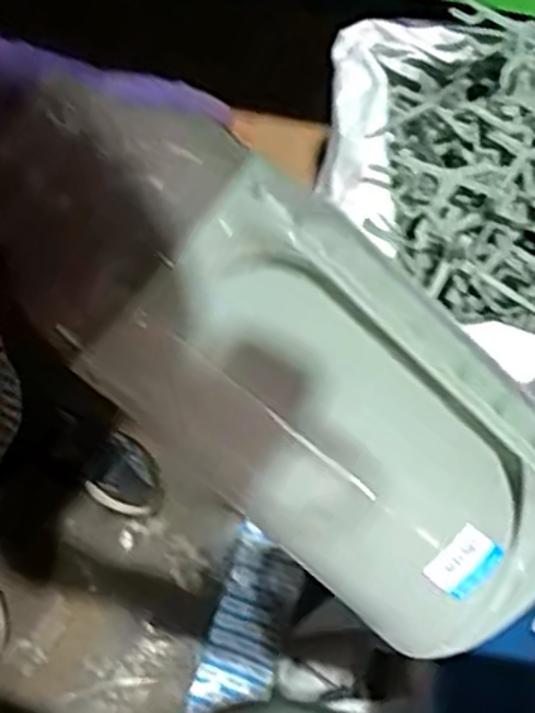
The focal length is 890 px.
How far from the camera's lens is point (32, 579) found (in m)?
1.325

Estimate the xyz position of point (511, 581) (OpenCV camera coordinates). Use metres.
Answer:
(0.125, 0.115, 0.457)

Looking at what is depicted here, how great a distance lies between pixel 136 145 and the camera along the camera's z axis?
1.477ft

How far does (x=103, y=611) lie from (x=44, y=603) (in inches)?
3.53

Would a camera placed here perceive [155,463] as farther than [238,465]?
Yes

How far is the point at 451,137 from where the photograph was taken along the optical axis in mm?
910

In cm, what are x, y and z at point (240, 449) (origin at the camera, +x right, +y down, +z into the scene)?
(-1.5, 5.1, 47.6)

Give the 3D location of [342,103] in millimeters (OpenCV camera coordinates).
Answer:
(74, -253, 907)

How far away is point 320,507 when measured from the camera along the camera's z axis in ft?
1.580

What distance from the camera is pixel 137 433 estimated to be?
137.5 cm

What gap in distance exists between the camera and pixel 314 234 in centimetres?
38.8

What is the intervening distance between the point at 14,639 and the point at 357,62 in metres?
0.928

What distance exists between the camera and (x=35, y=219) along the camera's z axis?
466 millimetres

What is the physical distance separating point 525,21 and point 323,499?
0.593m

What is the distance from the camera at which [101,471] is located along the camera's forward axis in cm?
135.1

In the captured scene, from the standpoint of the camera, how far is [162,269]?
0.417 m

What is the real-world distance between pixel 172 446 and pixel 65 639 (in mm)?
929

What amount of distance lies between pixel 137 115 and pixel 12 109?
7.5 cm

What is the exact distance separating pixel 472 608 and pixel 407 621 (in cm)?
4.0

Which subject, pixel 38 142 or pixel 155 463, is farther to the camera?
pixel 155 463
